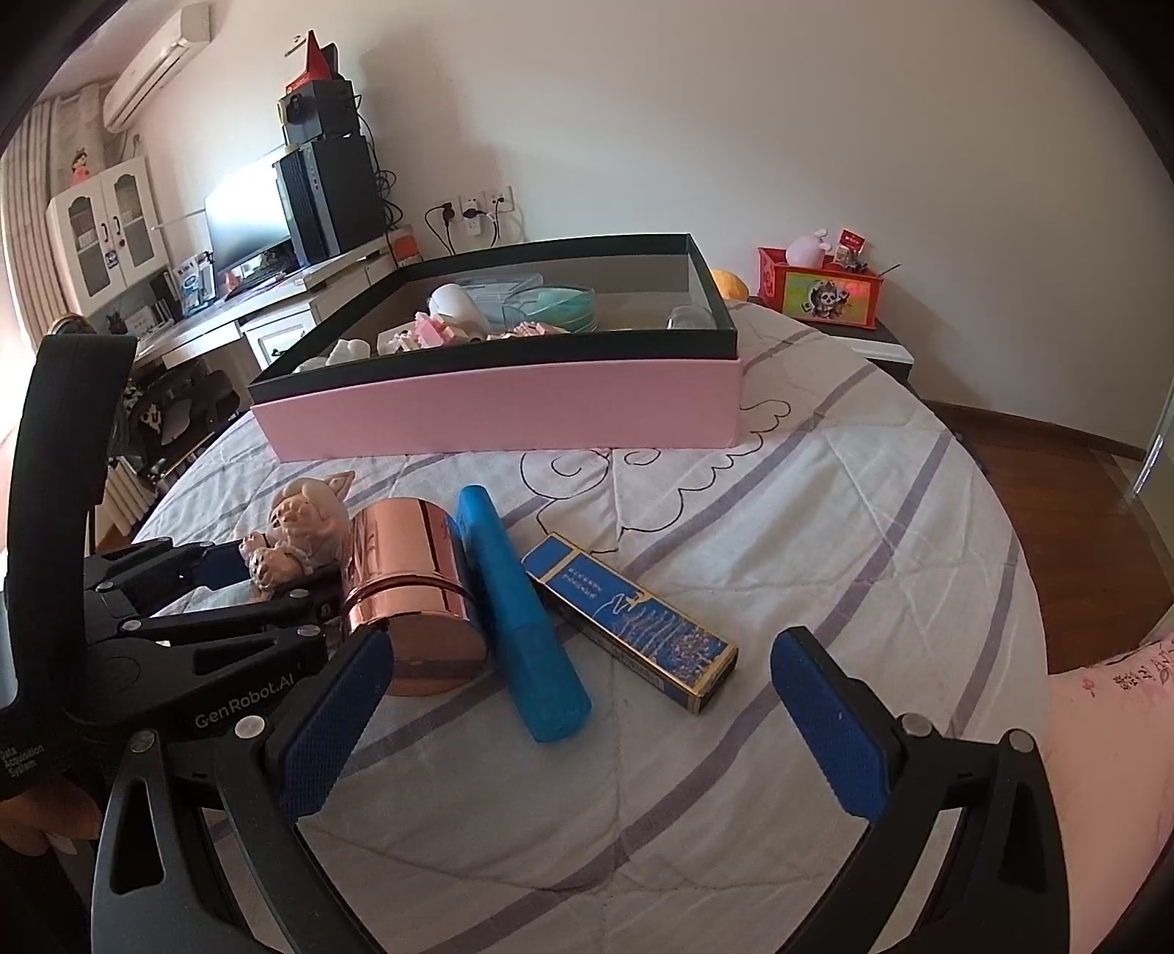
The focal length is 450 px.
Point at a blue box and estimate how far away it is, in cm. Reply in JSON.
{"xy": [637, 627], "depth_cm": 12.9}
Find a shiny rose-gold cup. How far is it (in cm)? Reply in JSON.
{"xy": [405, 558], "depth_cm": 12.6}
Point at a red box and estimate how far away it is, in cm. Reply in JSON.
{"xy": [833, 296], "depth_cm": 97.9}
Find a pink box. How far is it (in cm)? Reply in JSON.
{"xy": [674, 402], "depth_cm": 19.5}
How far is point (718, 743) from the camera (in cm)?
11.0
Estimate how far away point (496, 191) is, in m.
1.12
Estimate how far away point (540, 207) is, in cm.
114.5
